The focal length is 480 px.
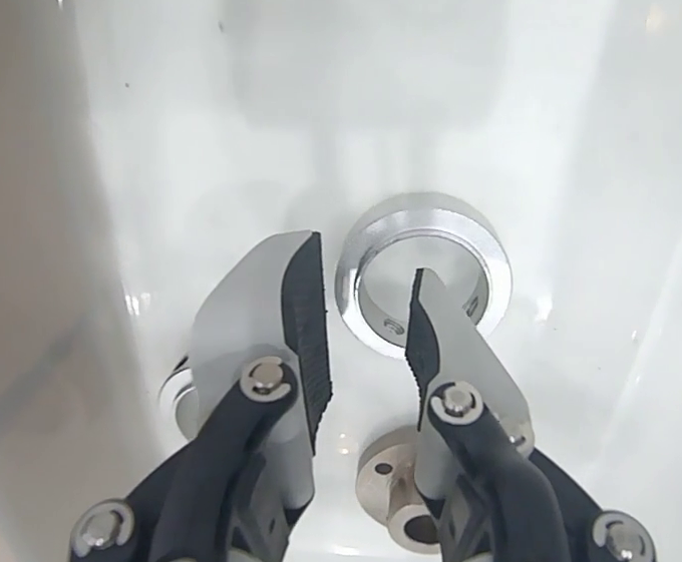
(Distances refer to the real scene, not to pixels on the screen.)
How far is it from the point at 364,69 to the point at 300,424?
87 mm

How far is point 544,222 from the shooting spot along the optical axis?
13.5 cm

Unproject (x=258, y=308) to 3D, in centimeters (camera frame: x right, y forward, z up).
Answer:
(-1.8, 10.4, -0.6)

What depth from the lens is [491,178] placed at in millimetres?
131

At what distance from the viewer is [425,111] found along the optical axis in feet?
0.408

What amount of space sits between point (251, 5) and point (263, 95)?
21 mm

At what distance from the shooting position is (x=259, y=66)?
123 mm

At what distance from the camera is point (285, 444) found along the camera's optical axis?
89 millimetres

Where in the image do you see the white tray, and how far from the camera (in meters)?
(636, 148), 0.122 meters

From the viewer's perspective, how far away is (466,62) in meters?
0.118

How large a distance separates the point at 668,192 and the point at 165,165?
14.1cm

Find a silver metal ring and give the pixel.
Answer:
(470,239)

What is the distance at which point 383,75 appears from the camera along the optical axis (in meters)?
0.121

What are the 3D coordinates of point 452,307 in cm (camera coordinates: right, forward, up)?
(2.7, 11.4, -0.6)

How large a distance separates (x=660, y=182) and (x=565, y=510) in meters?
0.096

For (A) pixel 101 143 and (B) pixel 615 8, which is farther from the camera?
(A) pixel 101 143

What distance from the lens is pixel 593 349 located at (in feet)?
0.501

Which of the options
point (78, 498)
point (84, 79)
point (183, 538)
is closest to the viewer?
point (183, 538)

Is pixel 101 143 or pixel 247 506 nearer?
pixel 247 506
